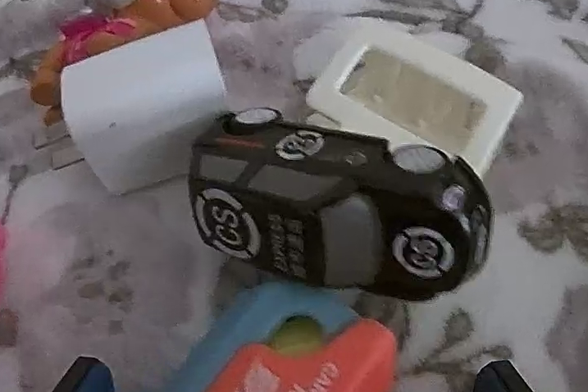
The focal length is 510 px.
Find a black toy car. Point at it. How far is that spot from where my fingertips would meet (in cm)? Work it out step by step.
Where the fingertips would meet: at (292, 361), depth ≈ 12.9 cm
Black toy car: at (313, 204), depth ≈ 9.8 cm
Forward = object depth − fingertip depth = 9.8 − 12.9 = -3.1 cm
Right of the fingertips ≈ 0.4 cm
Down from the fingertips ≈ -4.0 cm
Straight-line distance = √(forward² + right² + down²) = √((-3.1)² + 0.4² + (-4.0)²) = 5.1 cm
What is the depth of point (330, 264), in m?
0.104
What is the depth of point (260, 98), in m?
0.163
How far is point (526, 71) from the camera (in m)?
0.148
